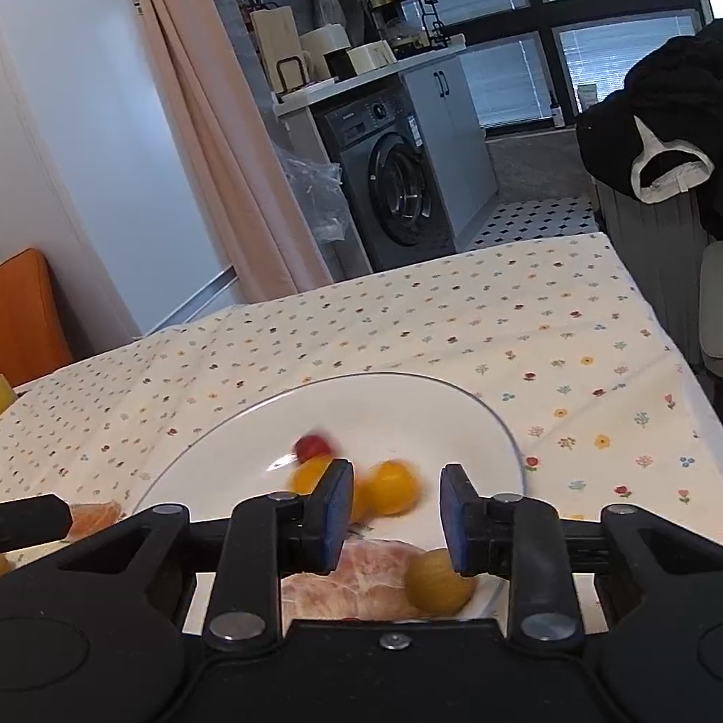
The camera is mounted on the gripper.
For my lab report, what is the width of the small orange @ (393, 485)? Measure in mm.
~26 millimeters
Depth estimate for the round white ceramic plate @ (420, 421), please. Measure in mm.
~272 millimeters
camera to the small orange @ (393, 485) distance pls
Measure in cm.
~24.4 centimeters
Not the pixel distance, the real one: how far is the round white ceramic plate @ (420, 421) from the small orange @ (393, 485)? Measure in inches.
~1.6 inches
